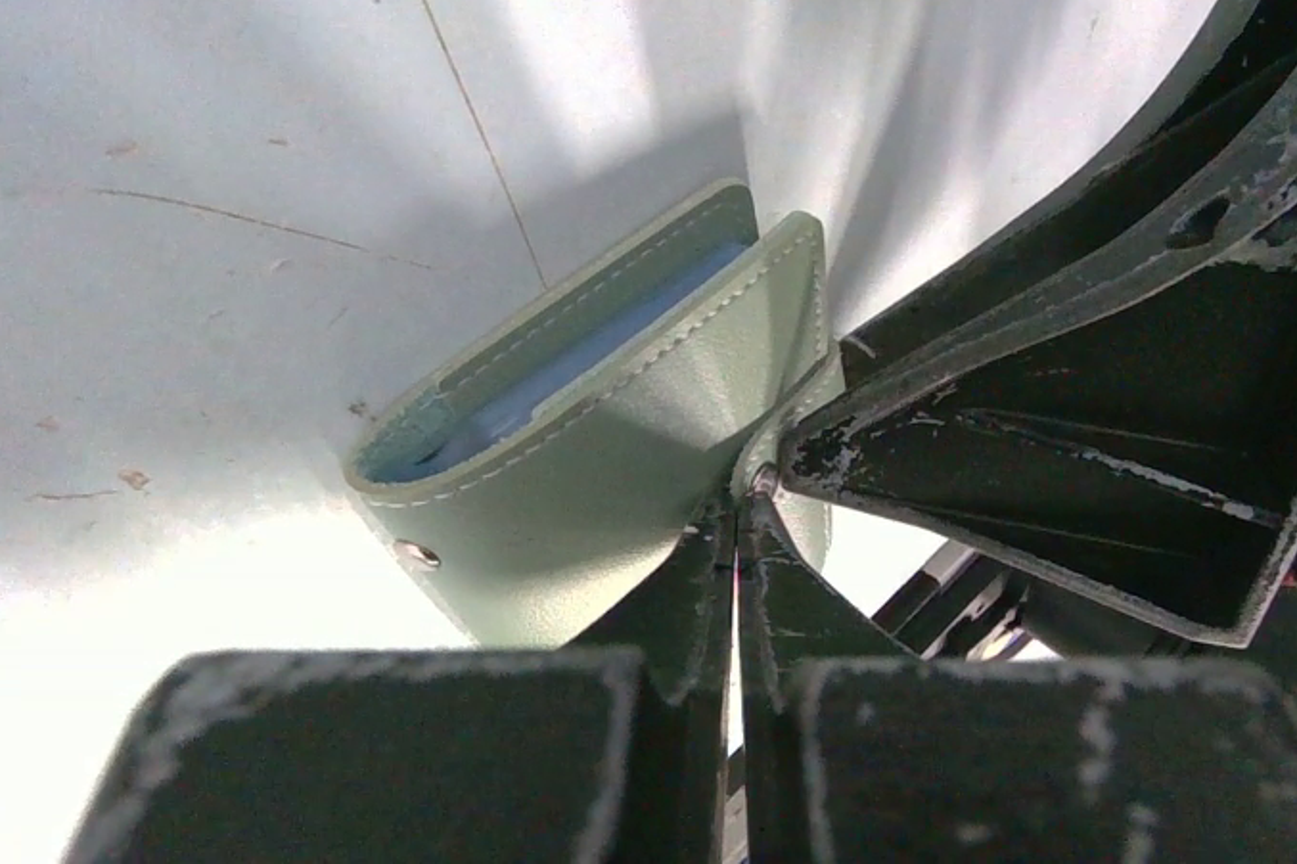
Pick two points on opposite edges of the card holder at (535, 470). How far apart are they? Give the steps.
Real span ≈ 7.9 cm
Edge pixels: (412, 572), (823, 263)
Span in pixels = √((823 − 412)² + (572 − 263)²) = 514 px
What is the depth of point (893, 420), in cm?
13.9
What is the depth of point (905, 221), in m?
0.178
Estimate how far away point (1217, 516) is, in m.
0.129
